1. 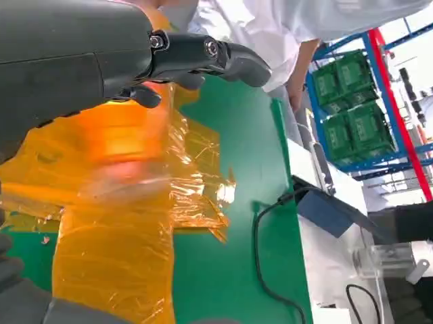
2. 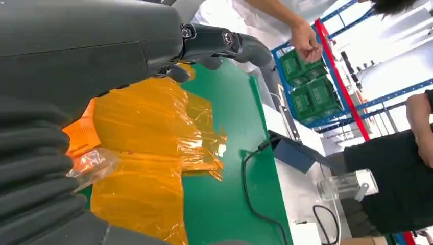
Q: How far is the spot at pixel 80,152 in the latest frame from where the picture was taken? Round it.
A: about 0.19 metres
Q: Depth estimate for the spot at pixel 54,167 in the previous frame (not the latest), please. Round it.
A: about 0.24 metres
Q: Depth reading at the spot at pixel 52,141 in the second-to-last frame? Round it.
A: about 0.25 metres
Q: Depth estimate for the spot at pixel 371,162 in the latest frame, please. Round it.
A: about 0.92 metres
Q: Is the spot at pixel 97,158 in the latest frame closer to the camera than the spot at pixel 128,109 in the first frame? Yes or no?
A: yes
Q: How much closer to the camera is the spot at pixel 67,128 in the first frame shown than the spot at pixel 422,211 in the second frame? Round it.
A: 0.55 metres
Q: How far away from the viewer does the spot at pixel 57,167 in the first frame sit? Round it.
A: about 0.24 metres
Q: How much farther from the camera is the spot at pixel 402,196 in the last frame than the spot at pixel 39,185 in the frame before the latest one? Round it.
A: 0.61 metres
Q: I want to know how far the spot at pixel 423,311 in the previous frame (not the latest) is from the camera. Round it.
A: about 0.88 metres
